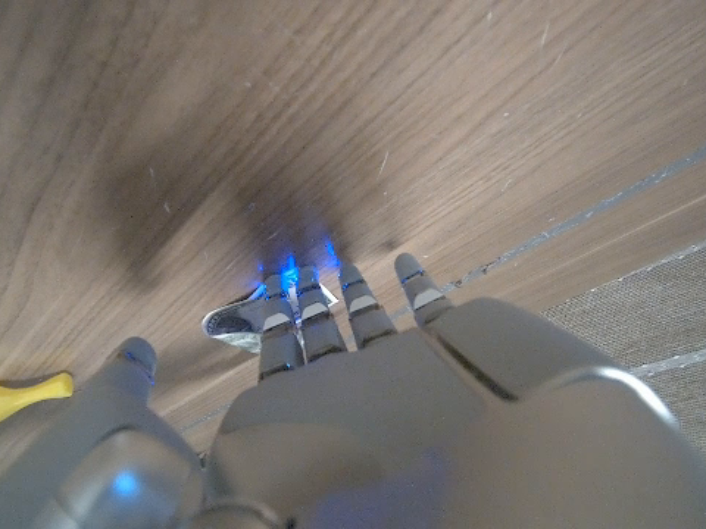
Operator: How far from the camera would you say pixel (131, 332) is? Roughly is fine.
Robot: 6 in
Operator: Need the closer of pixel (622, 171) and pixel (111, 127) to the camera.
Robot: pixel (111, 127)
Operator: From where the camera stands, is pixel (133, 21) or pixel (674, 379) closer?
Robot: pixel (133, 21)
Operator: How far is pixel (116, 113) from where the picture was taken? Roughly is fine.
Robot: 3 in
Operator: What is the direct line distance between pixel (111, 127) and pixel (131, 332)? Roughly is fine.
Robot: 4 in
